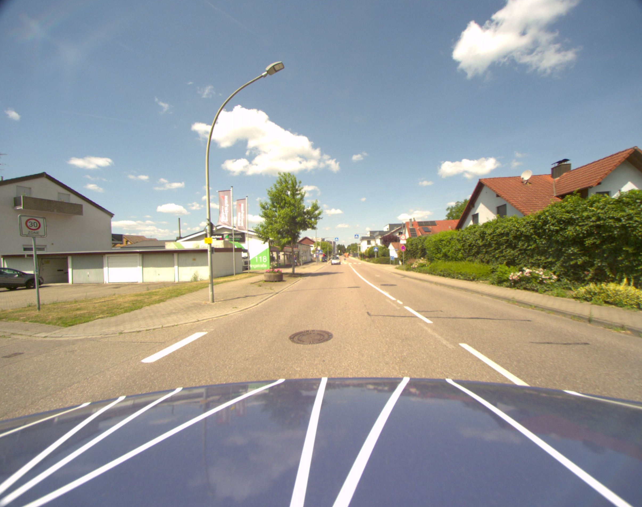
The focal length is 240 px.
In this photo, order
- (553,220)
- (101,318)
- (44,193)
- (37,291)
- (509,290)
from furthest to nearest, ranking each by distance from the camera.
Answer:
(44,193)
(37,291)
(509,290)
(553,220)
(101,318)

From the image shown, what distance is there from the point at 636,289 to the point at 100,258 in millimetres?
27836

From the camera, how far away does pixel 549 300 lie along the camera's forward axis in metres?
7.87

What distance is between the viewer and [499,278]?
10.2 m

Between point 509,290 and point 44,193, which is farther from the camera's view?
point 44,193

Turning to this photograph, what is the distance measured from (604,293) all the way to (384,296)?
600cm

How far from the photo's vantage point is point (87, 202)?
2767cm

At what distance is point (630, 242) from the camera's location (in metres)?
6.07

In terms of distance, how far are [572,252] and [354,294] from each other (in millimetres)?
7332

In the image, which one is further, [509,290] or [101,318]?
[509,290]

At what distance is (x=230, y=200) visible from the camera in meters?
19.5

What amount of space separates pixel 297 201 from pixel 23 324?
14.2 m

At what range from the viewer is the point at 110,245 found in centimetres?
2970

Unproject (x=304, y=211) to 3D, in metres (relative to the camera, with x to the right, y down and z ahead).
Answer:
(-1.35, -3.33, 19.41)

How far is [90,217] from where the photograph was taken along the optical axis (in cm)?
2790

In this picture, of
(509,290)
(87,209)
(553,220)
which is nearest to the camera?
(553,220)

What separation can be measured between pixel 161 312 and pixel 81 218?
1146 inches

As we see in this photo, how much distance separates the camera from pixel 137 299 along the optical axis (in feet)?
32.8

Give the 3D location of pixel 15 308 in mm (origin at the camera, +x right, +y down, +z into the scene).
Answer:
(-12483, 2233, 10062)

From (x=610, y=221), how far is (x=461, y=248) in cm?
885

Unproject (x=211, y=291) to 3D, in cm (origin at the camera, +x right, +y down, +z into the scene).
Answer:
(-540, 187, 1196)

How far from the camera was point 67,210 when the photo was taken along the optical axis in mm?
24897
